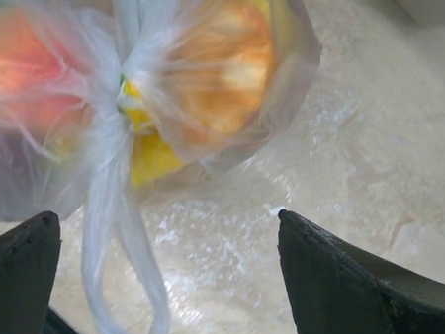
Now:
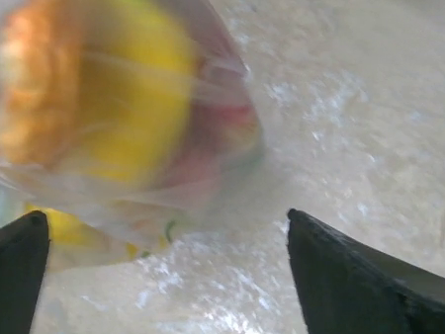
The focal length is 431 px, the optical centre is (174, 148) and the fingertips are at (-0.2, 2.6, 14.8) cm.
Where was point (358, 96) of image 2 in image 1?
[356, 115]
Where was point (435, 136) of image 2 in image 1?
[406, 161]
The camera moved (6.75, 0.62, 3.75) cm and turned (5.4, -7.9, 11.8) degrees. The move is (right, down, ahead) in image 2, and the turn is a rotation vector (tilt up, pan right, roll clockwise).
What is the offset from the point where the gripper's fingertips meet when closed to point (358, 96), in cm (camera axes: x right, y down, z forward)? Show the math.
Same point in image 1: (356, 115)
Lens distortion: small
Without the rotation = (356, 115) rotated by (-5.4, 7.9, -11.8) degrees = (421, 109)
Disparity in x = 421 - 358 = 63 px
Pixels from centre = 421 - 174 = 247 px
Depth = (focal length * move right - pixels from centre * move ahead) / disparity = (431 * 6.75 - 247 * 3.75) / 63 = (2909.25 - 926.25) / 63 = 1983 / 63 = 31.5 cm
Right of the camera = (x - centre x) * depth / focal length = (358 - 174) * 31.5 / 431 = 13.4 cm
Down from the camera = (y - centre y) * depth / focal length = (96 - 148) * 31.5 / 431 = -3.8 cm
Offset = (right, down, depth) - fingertips = (13.4, -3.8, 31.5) - (-0.2, 2.6, 14.8) = (13.6, -6.4, 16.7) cm
Between the fingers? no
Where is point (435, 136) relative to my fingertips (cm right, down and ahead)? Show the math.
Same point in image 1: (406, 161)
Lens distortion: small
Without the rotation = (406, 161) rotated by (-5.4, 7.9, -11.8) degrees = (491, 146)
Disparity in x = 491 - 435 = 56 px
Pixels from centre = 491 - 174 = 317 px
Depth = (focal length * move right - pixels from centre * move ahead) / disparity = (431 * 6.75 - 317 * 3.75) / 56 = (2909.25 - 1188.75) / 56 = 1720.5 / 56 = 30.7 cm
Right of the camera ≈ 18.8 cm
Down from the camera ≈ -0.8 cm
Offset = (right, down, depth) - fingertips = (18.8, -0.8, 30.7) - (-0.2, 2.6, 14.8) = (19.0, -3.4, 15.9) cm
Between the fingers? no
